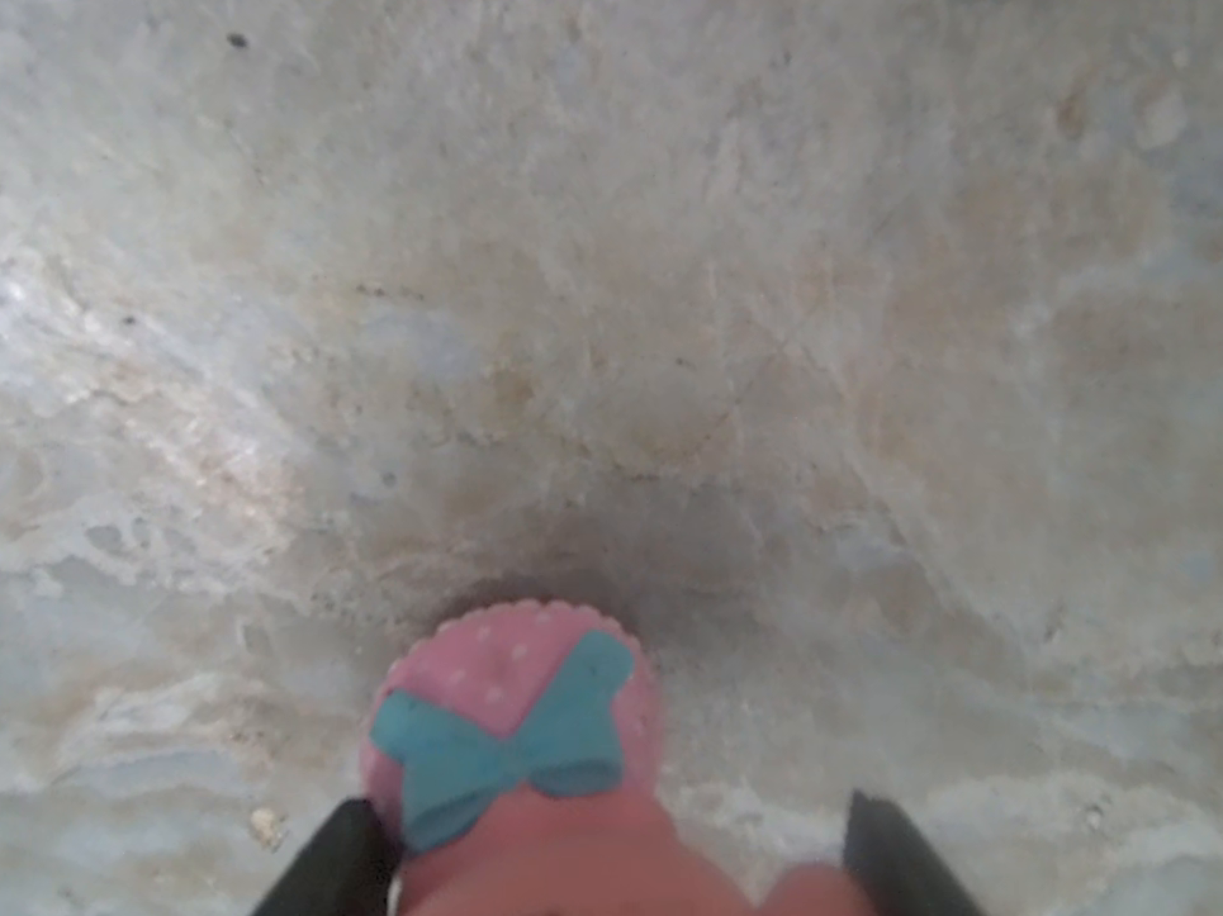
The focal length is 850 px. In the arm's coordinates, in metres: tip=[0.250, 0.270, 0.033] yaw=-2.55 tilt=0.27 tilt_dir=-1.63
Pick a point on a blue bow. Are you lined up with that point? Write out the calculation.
Blue bow: pixel (518, 758)
Where the gripper would land: (608, 723)
Offset right in the image ≈ -0.012 m
Offset up in the image ≈ 0.016 m (measured in the arm's xy plane; from this camera angle, the point appears below the landing spot)
Image right, in the arm's axes = (cos(yaw), sin(yaw)) = (cos(-2.55), sin(-2.55)) = (-0.830, -0.558)
Image up, in the arm's axes = (-sin(yaw), cos(yaw)) = (0.558, -0.830)
Move = offset right · image right + offset up · image up = -0.012 · (-0.830, -0.558) + 0.016 · (0.558, -0.830) = (0.019, -0.007) m
Goal = tip + move = (0.250, 0.270) + (0.019, -0.007) = (0.269, 0.263) m
Length of the move = √(0.019² + (-0.007)²) = 0.02025 m
Lined up (within 0.02 m)? 0.02025 ≥ 0.02, so no
